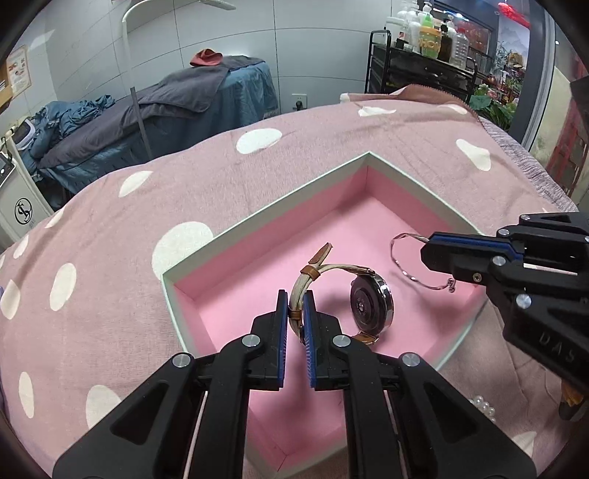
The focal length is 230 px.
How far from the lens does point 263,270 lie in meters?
0.183

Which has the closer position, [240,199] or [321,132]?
[240,199]

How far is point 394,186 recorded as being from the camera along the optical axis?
0.180 metres

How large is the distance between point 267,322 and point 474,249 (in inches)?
4.20

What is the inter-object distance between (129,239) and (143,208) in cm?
4.8

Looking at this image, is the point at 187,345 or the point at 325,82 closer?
the point at 187,345

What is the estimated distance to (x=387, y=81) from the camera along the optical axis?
599 mm

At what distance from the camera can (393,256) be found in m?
0.176

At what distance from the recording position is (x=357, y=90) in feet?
3.370

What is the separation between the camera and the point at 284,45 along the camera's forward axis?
2.877 feet

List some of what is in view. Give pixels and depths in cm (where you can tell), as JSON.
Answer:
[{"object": "bangle", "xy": [399, 254]}, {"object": "wristwatch", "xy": [372, 306], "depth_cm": 12.5}, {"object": "shallow box", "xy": [265, 210], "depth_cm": 16.0}, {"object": "bottle cart", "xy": [423, 64], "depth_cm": 49.4}]

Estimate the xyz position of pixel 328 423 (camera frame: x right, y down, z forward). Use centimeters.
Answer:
(2.3, 12.1, 11.0)

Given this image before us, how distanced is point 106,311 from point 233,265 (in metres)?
0.146

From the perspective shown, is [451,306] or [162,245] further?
[162,245]

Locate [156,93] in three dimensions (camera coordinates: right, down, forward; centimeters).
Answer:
(-46.0, -48.3, 53.8)

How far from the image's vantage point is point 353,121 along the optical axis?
0.302 m

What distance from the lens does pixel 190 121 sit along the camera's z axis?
604mm

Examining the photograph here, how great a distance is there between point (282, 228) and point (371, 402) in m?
0.148
